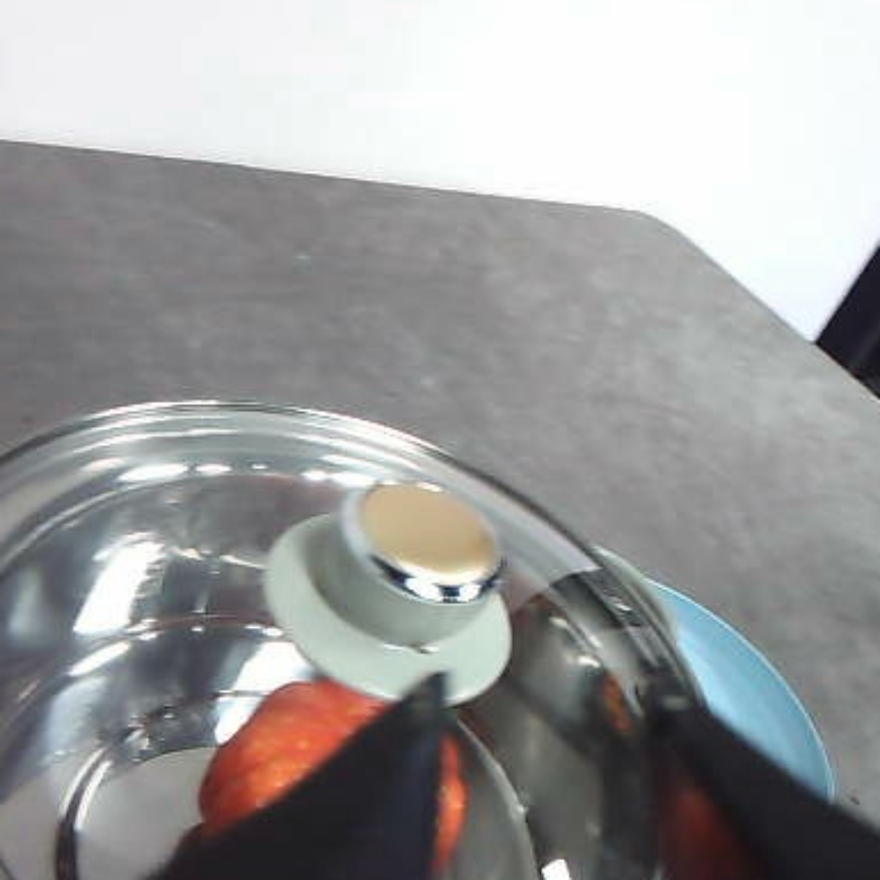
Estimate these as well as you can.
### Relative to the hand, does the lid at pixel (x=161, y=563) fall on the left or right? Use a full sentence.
With respect to the fingers, the lid at pixel (x=161, y=563) is located on the left.

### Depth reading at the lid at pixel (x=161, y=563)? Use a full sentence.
The lid at pixel (x=161, y=563) is at a depth of 0.353 m.

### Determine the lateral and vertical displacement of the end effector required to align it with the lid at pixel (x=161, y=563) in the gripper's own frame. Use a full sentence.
To center the lid at pixel (x=161, y=563) on the tool axis, the gripper moves 0.131 m to the left and 0.073 m down.

